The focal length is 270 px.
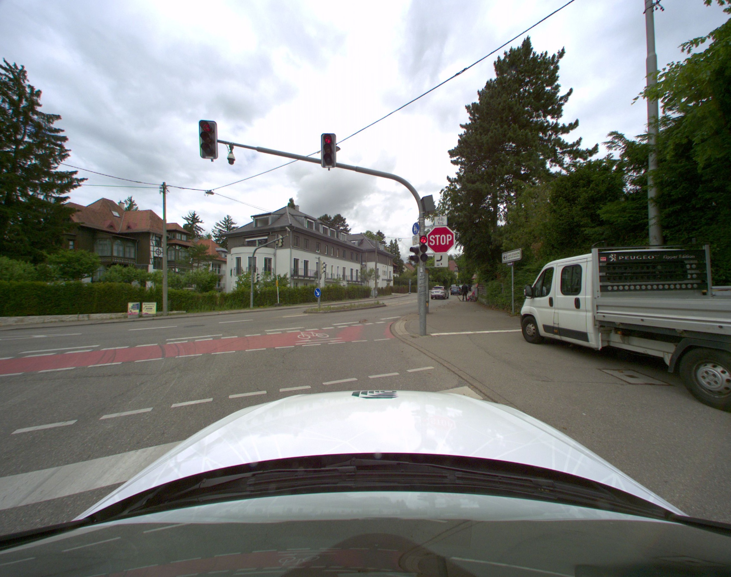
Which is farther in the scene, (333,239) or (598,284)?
(333,239)

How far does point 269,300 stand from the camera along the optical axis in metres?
27.3

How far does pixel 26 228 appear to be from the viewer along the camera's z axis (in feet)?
85.9

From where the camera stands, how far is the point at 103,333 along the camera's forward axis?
10.8m

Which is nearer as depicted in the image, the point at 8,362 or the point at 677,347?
the point at 677,347

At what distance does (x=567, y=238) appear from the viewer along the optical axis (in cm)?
963

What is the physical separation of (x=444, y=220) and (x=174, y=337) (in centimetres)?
958

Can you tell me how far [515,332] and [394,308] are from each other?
11006 millimetres

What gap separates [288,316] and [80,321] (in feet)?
50.9

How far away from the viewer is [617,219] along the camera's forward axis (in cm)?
742

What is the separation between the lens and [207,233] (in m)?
74.0

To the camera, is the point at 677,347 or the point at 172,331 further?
the point at 172,331

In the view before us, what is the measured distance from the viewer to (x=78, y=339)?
9.29m

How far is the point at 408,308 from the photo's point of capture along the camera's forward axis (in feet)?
64.1

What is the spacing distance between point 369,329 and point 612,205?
330 inches

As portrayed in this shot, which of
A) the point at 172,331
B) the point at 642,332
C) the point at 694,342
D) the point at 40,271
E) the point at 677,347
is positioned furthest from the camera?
the point at 40,271

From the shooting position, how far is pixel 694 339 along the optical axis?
349cm

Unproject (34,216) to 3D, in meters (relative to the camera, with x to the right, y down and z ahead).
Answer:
(-32.34, -6.69, 26.32)

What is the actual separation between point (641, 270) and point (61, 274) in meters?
38.2

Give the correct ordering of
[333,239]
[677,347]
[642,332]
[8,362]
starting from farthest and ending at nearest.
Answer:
[333,239]
[8,362]
[642,332]
[677,347]

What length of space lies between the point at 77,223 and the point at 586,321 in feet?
182

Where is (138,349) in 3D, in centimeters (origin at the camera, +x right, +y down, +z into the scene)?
(-614, 164, 722)

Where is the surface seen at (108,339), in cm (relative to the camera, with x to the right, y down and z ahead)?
(-883, 175, 921)
